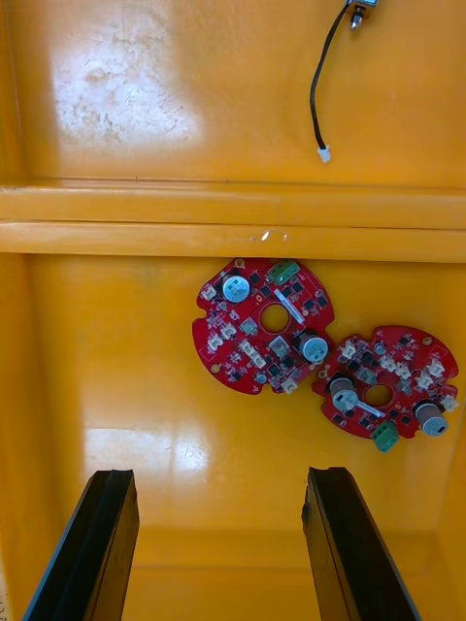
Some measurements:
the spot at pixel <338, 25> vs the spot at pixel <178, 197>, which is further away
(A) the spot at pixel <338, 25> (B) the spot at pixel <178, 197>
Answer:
A
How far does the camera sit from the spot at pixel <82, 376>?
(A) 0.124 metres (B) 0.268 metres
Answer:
B
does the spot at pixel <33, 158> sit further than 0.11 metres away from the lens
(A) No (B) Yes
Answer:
B
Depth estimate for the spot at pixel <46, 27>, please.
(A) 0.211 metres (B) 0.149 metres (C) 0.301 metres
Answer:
A
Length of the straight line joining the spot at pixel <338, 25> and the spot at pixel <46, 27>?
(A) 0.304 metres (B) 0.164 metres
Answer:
B
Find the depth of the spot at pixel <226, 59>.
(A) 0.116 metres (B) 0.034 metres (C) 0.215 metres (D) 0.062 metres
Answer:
C
